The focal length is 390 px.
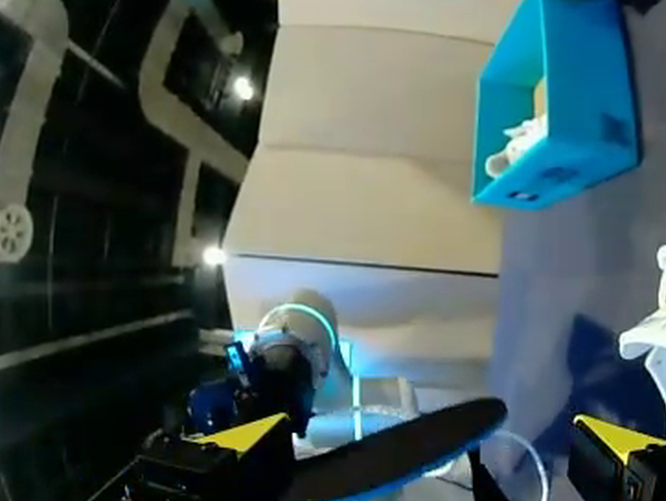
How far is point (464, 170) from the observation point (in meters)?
2.089

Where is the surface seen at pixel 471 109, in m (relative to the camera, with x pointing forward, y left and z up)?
(2.077, -0.774, 0.847)

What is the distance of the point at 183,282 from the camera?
5804mm

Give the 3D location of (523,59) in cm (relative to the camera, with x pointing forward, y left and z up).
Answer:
(64.8, -35.7, 39.8)

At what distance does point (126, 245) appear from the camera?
4.712 m

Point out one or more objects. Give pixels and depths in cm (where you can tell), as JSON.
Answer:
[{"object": "box", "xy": [563, 105], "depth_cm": 39.0}, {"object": "insole", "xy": [389, 454]}]

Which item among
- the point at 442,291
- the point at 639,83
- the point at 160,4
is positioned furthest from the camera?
the point at 160,4

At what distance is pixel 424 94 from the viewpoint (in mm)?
2122

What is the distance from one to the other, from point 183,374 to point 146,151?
332.1 cm

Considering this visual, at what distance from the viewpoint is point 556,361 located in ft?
1.843

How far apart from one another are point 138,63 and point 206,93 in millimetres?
1417

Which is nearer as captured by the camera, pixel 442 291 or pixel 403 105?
pixel 442 291

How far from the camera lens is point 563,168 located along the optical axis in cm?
46.4

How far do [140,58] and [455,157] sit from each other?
4335mm

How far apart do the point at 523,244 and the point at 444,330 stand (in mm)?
1263

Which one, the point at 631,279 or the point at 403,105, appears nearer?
the point at 631,279

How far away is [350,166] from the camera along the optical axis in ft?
7.124

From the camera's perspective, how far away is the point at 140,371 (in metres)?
4.916
